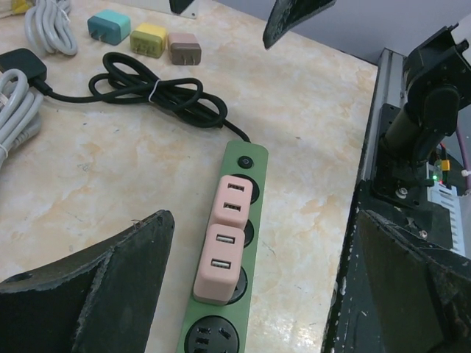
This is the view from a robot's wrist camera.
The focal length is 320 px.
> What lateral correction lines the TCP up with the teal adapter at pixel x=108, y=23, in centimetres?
21.4 centimetres left
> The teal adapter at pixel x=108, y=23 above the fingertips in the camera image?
yes
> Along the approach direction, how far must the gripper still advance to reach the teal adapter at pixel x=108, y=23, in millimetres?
355 millimetres
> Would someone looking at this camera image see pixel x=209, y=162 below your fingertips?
no
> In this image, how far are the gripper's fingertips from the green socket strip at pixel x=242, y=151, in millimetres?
193 millimetres
